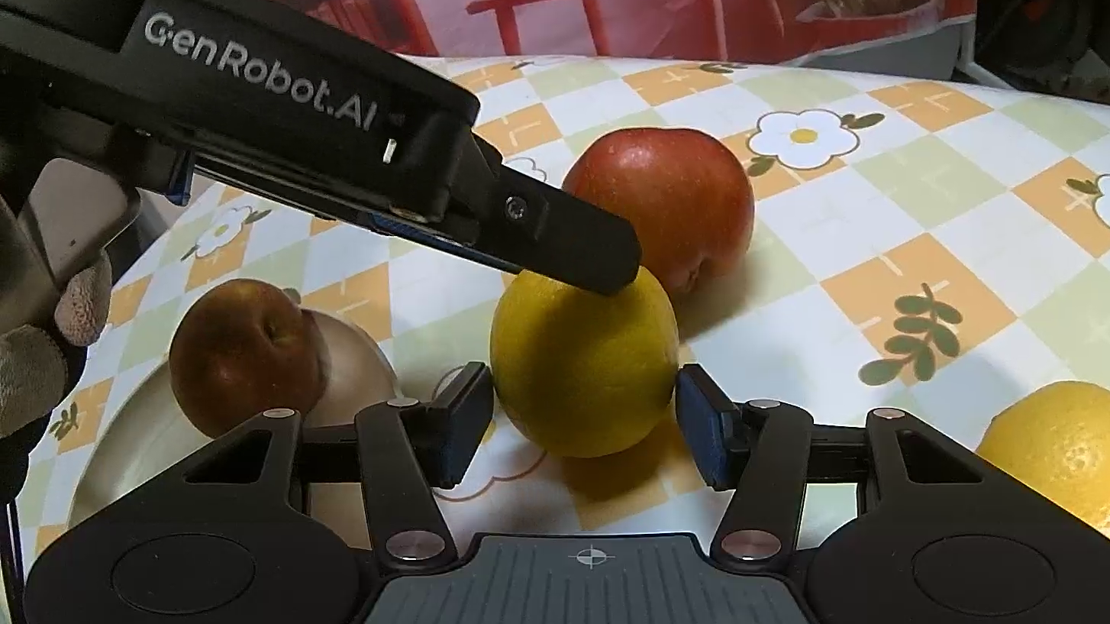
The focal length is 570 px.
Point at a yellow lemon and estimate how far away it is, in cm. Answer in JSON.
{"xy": [582, 366], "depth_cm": 12.5}
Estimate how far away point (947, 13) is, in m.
0.88
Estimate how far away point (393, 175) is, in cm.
7.3
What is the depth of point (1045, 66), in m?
0.85
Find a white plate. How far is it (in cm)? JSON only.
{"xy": [150, 436], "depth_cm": 19.9}
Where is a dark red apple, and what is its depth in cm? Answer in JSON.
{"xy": [243, 353], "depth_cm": 17.2}
